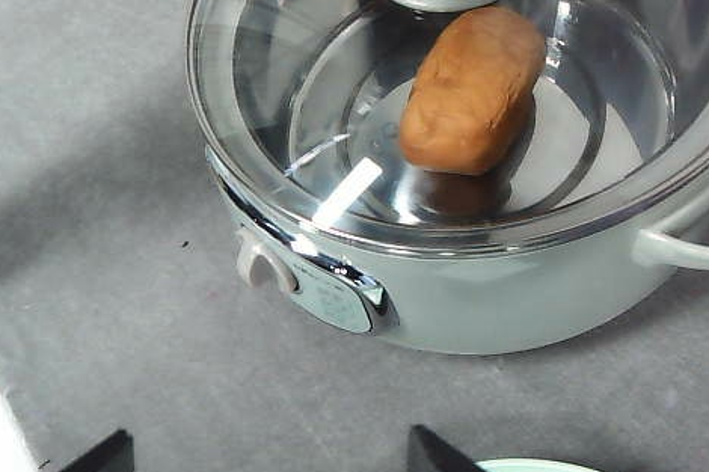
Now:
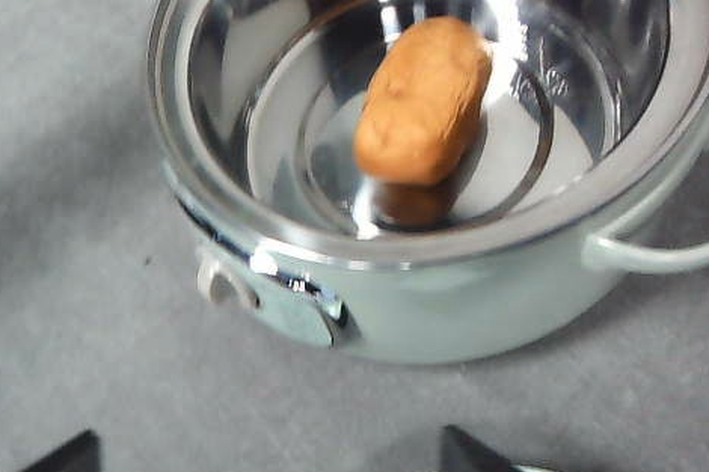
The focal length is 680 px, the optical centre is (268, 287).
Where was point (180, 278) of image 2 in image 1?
[217, 261]
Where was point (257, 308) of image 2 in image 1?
[295, 292]
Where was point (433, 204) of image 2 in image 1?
[478, 195]
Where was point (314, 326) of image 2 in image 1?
[353, 312]
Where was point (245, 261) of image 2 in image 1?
[285, 245]
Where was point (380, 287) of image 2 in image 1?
[421, 274]
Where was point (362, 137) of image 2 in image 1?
[408, 125]
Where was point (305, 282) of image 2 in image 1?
[346, 267]
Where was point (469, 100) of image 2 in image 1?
[520, 89]
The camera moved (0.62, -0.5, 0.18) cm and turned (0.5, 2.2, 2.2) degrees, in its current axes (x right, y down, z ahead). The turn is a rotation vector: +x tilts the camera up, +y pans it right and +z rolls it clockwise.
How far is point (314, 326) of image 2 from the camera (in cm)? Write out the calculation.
Same point in image 1: (353, 312)
Lens distortion: small
Corrected for the turn = (353, 312) rotated by (-0.5, -2.2, -2.2) degrees = (328, 315)
Shift in x = 328 - 314 = 14 px
Pixels from centre = 328 - 268 = 60 px
Depth = (focal length · move right - pixels from centre · move ahead) / shift = (680 · 0.62 - 60 · 0.18) / 14 = (421.6 - 10.8) / 14 = 410.8 / 14 = 29.3 cm
